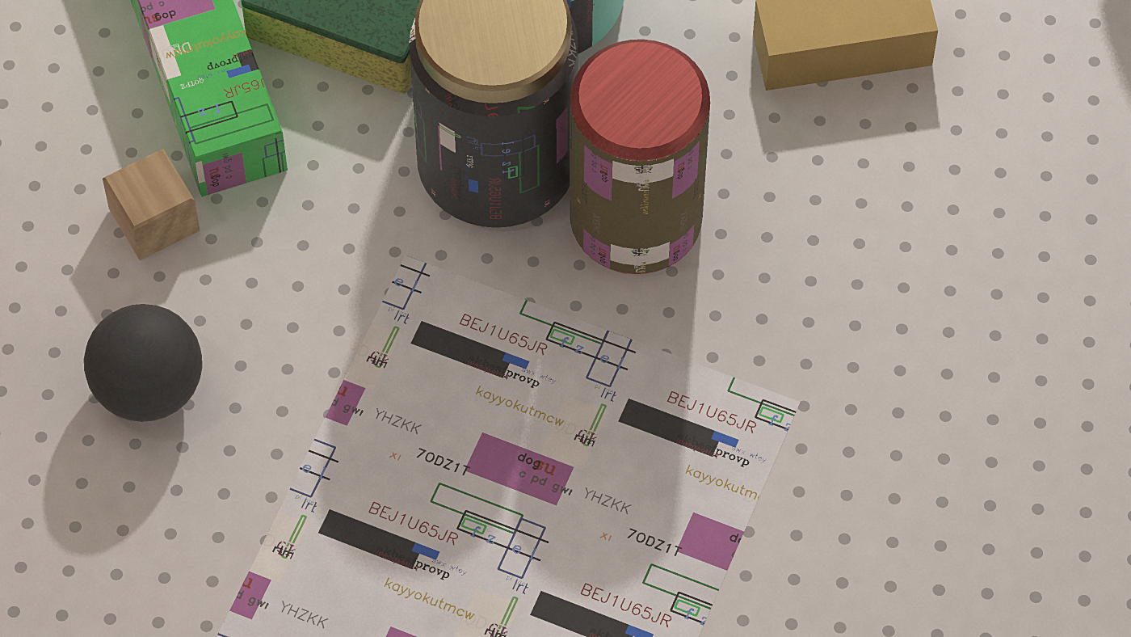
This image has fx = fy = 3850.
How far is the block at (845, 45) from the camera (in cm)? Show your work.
Real span ≈ 9.1 cm
Edge pixels: (755, 45), (935, 45)
Span in the image = 935 − 755 = 180 px
Depth = focal length × real span ÷ span in the image = 3850 × 9.1 ÷ 180 = 194.6 cm
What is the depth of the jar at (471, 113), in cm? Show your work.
Real span ≈ 7.5 cm
Edge pixels: (414, 113), (569, 113)
Span in the image = 569 − 414 = 155 px
Depth = focal length × real span ÷ span in the image = 3850 × 7.5 ÷ 155 = 186.3 cm
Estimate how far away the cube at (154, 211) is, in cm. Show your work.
Real span ≈ 4.4 cm
Edge pixels: (131, 164), (171, 244)
Span in the image = √((171 − 131)² + (244 − 164)²) = 89 px
Depth = focal length × real span ÷ span in the image = 3850 × 4.4 ÷ 89 = 190.3 cm
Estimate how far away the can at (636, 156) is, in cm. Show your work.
Real span ≈ 6.5 cm
Edge pixels: (570, 156), (706, 157)
Span in the image = √((706 − 570)² + (157 − 156)²) = 136 px
Depth = focal length × real span ÷ span in the image = 3850 × 6.5 ÷ 136 = 184.0 cm
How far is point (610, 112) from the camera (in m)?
1.805
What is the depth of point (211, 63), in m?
1.913
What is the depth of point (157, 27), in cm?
192.3
